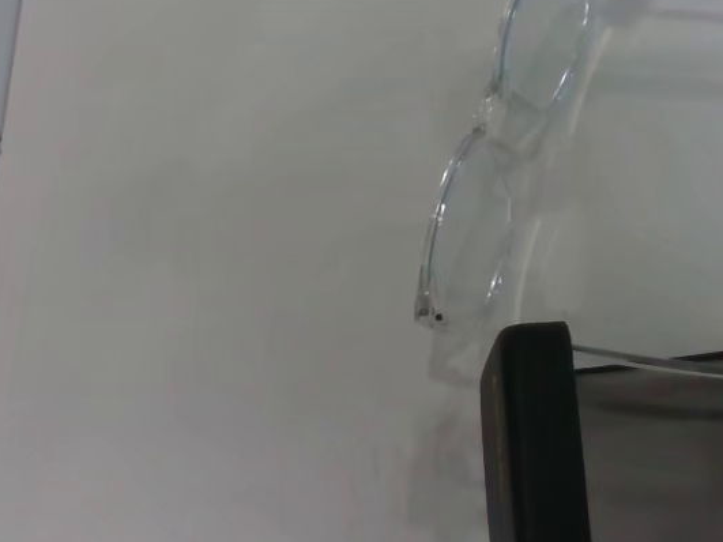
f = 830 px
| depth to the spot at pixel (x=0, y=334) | 41.3 cm. |
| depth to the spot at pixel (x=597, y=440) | 26.3 cm. |
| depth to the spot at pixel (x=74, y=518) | 35.7 cm. |
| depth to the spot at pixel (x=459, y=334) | 29.7 cm. |
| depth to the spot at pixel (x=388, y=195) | 33.0 cm. |
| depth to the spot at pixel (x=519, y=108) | 31.3 cm. |
